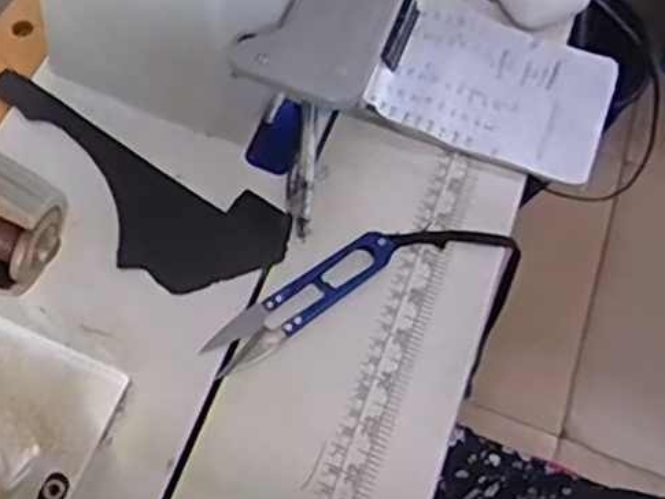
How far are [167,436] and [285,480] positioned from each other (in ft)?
0.206

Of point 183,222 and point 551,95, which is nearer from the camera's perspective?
point 183,222

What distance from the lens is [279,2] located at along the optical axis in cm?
41.5

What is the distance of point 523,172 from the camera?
0.514 meters

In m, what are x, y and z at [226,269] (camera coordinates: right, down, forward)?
(-0.059, 0.011, 0.464)

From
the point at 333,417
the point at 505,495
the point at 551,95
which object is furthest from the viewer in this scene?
the point at 505,495

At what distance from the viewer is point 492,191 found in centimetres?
51.1

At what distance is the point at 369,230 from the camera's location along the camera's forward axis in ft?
1.596

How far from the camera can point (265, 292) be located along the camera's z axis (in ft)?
1.525

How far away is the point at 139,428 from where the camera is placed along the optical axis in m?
0.423

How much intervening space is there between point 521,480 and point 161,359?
1.021 ft

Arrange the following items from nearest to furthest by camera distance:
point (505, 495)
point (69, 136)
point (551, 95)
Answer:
point (69, 136)
point (551, 95)
point (505, 495)

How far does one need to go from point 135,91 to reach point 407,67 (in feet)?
0.574

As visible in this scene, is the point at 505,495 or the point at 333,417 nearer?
the point at 333,417

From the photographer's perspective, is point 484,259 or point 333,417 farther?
point 484,259

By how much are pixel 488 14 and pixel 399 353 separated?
26.1 cm

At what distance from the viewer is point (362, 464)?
42.8 centimetres

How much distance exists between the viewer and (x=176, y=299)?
455 millimetres

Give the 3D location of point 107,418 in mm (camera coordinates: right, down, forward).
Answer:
(-112, 85, 412)

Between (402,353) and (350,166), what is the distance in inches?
4.82

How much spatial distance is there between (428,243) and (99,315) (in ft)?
0.622

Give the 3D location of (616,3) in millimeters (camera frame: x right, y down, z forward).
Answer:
(225, -197, 685)

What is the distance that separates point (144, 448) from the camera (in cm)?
41.9
